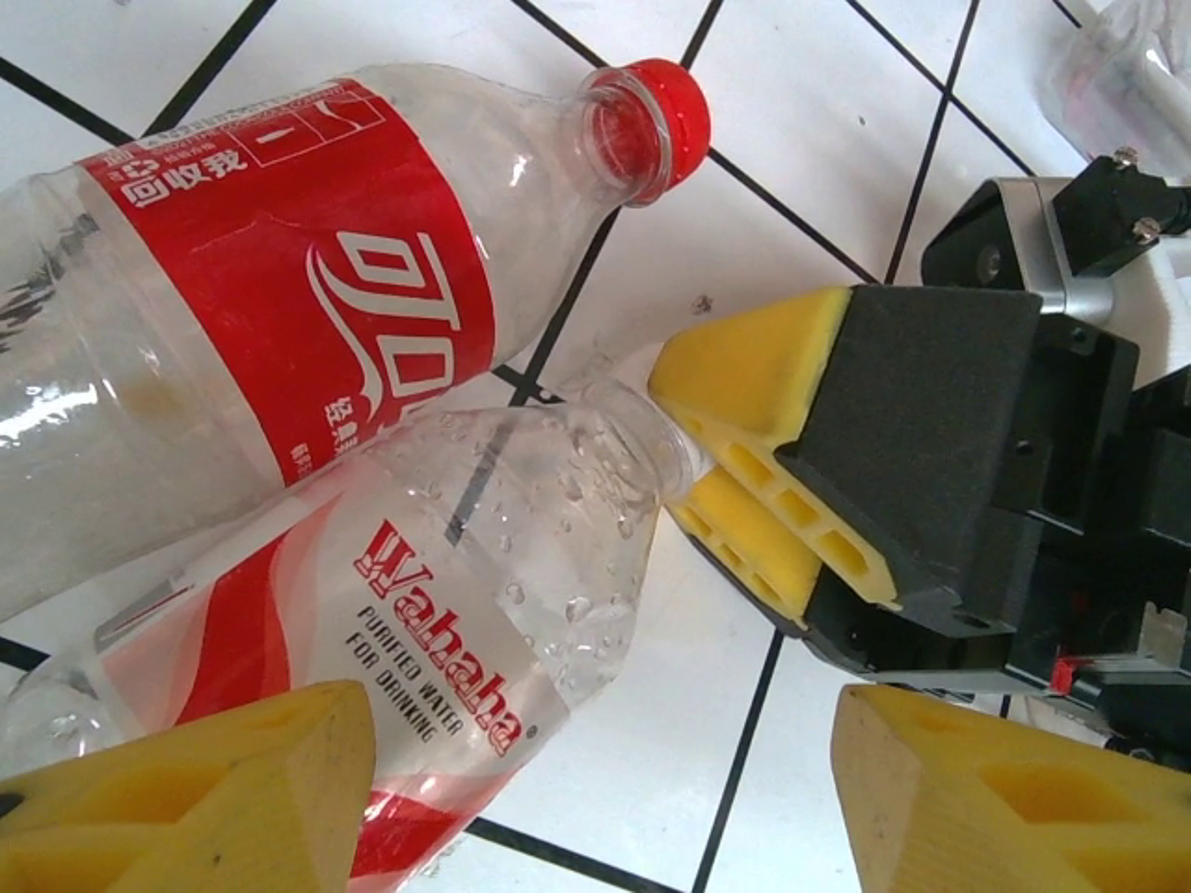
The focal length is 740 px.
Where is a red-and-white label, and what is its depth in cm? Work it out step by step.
Pixel: (300, 218)
Edge pixels: (226, 114), (411, 402)
Span in pixels = √((411 - 226)² + (402 - 114)²) = 342 px
True span ≈ 5.3 cm
Depth = focal length · true span / span in pixels = 740 · 5.3 / 342 = 11.5 cm
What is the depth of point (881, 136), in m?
0.266
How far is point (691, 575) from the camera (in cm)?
20.3
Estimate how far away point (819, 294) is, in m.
0.132
